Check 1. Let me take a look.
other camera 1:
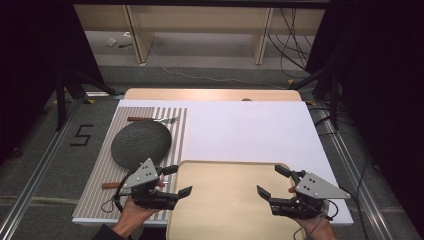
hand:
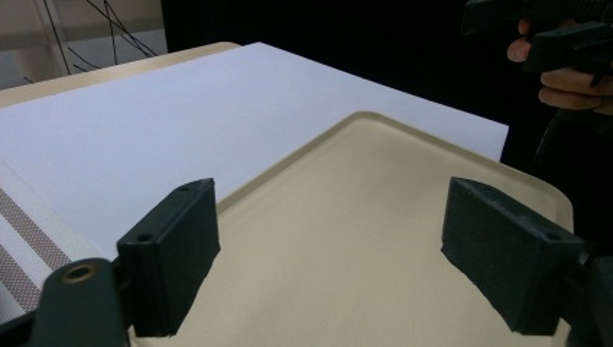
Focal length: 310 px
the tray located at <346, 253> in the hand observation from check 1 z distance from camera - 26 centimetres.
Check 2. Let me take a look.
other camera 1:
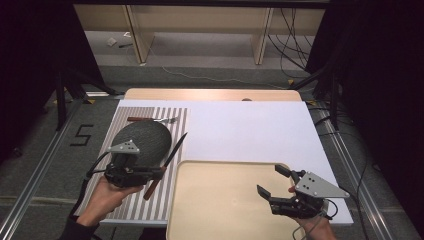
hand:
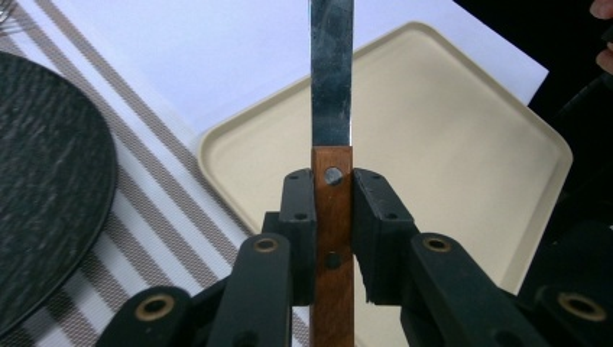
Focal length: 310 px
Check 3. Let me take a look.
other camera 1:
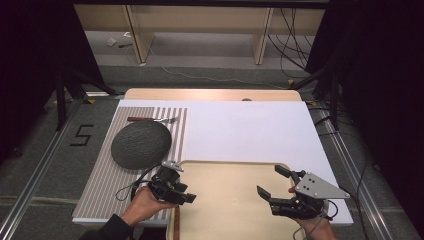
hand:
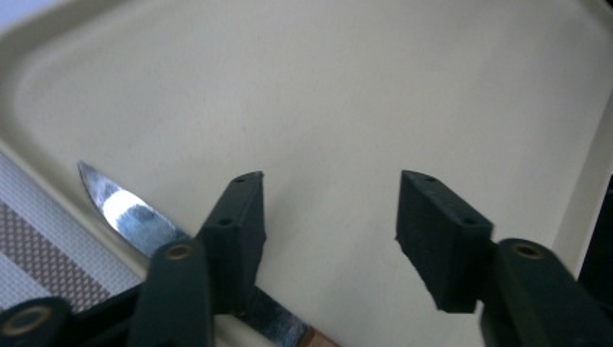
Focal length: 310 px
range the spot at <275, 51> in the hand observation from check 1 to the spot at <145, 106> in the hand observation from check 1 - 33 centimetres.
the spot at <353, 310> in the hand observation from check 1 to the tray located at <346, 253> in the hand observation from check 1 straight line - 5 centimetres.
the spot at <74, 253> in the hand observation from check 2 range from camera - 18 centimetres.
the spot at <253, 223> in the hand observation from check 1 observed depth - 27 centimetres.
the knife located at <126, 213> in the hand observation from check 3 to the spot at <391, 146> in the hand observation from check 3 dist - 13 centimetres.
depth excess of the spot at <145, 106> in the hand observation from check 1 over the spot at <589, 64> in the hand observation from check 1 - 17 centimetres.
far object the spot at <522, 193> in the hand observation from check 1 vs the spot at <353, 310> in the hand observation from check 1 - The spot at <522, 193> in the hand observation from check 1.
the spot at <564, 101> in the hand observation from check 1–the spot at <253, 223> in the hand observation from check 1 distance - 29 centimetres.
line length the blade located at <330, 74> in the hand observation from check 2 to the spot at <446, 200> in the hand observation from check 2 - 25 centimetres.
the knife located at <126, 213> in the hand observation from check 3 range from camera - 12 centimetres.
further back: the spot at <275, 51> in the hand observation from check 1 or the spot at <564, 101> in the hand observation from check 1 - The spot at <275, 51> in the hand observation from check 1.
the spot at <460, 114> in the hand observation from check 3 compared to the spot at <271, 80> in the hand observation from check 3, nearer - The spot at <271, 80> in the hand observation from check 3.
